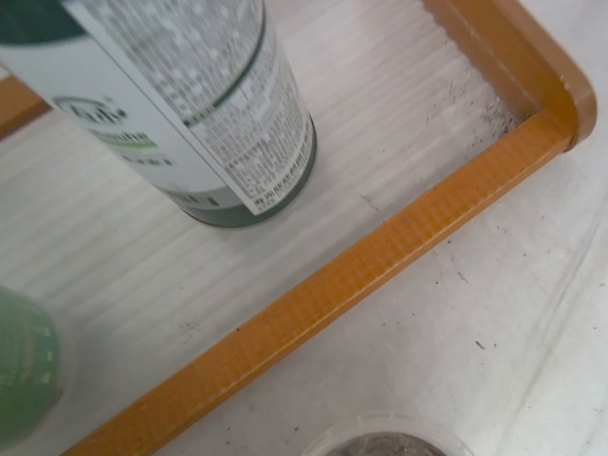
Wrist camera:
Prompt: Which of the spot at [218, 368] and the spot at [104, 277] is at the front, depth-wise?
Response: The spot at [218, 368]

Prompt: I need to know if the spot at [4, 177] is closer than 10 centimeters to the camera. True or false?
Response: False

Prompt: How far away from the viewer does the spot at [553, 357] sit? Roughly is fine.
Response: 16 centimeters

